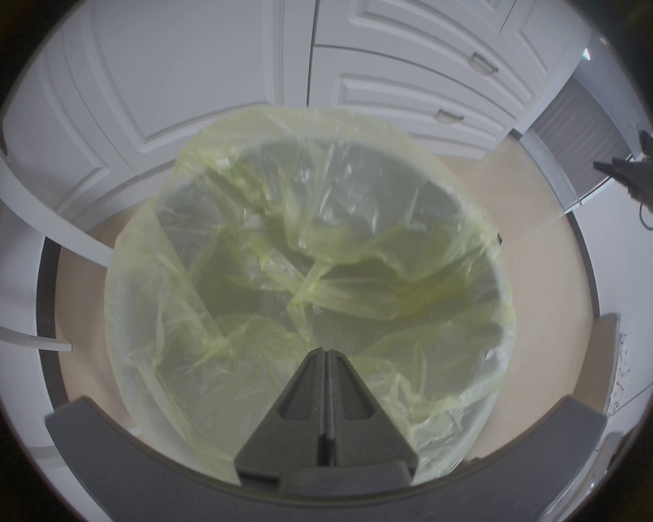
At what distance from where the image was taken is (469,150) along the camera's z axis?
1.645ft

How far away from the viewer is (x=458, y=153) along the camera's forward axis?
51.7 cm

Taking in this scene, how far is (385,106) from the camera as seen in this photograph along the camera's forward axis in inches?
12.17

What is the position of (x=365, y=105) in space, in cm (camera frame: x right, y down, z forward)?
(8.7, -34.1, 30.2)

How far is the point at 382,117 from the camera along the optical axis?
1.110ft

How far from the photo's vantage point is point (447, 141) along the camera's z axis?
0.444 meters

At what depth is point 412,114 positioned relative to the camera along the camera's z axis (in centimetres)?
33.5

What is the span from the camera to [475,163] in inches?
21.75

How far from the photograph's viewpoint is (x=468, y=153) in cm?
51.5

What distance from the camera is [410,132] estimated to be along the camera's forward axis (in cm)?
39.5
